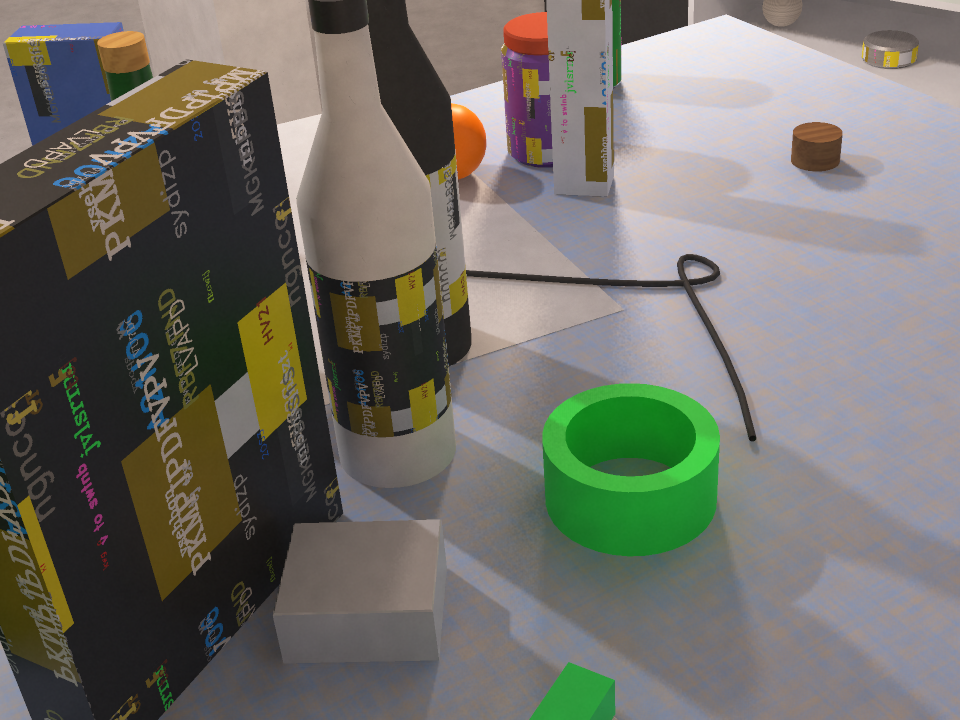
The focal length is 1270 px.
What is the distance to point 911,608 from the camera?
2.236ft

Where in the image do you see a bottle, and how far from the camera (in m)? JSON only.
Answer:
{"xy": [373, 269], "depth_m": 0.706}

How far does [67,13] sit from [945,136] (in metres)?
3.35

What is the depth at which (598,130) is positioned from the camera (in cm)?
106.1

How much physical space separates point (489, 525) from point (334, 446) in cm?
13.2

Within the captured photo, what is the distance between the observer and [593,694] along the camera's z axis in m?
0.59

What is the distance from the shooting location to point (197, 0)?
245.6 centimetres

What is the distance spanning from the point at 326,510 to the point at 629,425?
0.632 feet

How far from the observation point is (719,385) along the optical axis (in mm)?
859

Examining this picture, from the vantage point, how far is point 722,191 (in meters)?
1.09

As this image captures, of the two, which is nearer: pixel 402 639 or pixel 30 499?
pixel 30 499

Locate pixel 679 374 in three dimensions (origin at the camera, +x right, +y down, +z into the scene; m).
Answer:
(0.137, 0.010, 0.873)

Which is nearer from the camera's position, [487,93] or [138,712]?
[138,712]

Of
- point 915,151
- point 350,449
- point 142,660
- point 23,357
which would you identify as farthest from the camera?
point 915,151

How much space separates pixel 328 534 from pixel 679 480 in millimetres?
197

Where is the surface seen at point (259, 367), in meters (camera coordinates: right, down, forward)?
(-0.115, 0.004, 0.665)

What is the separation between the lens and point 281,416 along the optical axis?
693mm

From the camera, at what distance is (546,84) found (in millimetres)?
1099
